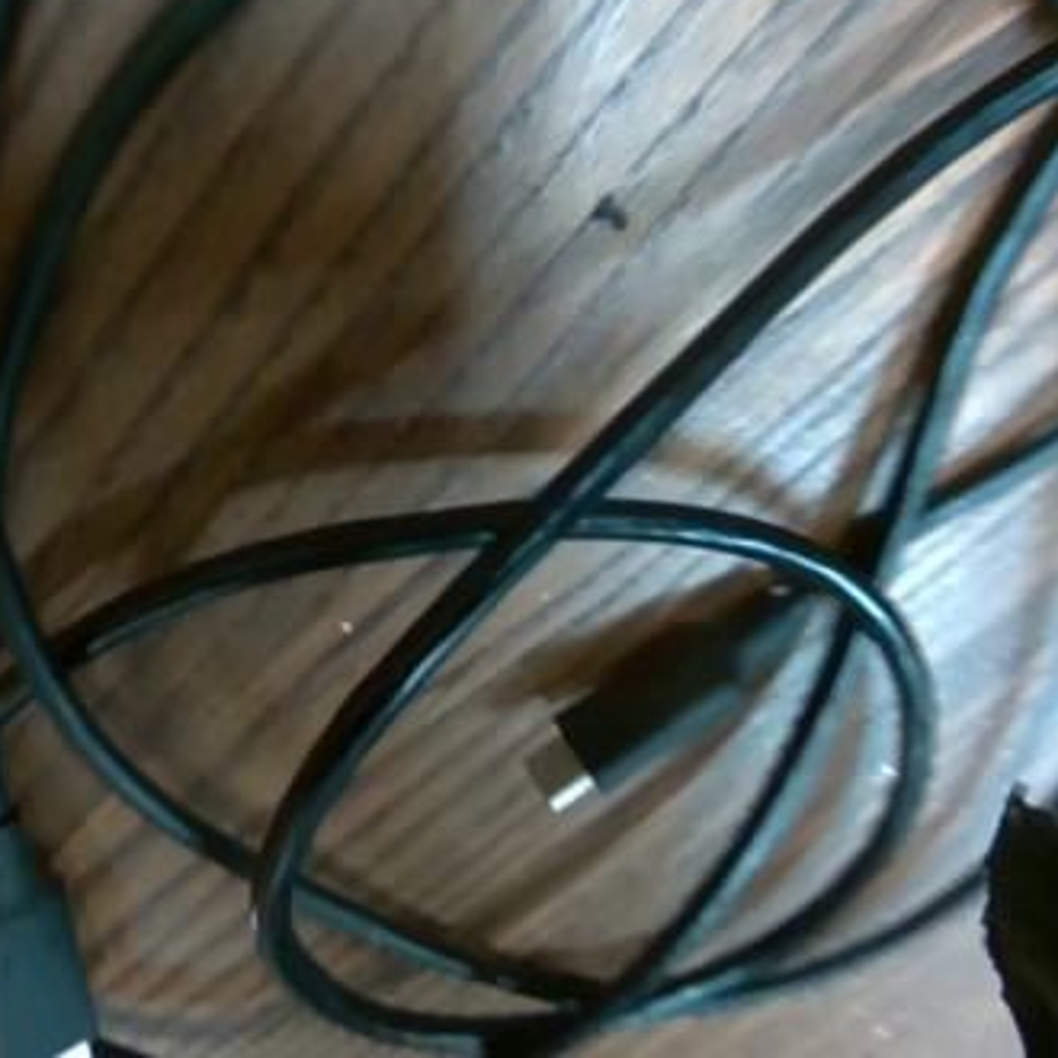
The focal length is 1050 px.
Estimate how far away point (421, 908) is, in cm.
16.2
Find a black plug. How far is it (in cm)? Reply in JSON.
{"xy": [694, 671], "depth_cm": 13.7}
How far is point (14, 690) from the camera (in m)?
0.130
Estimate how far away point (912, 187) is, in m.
0.117
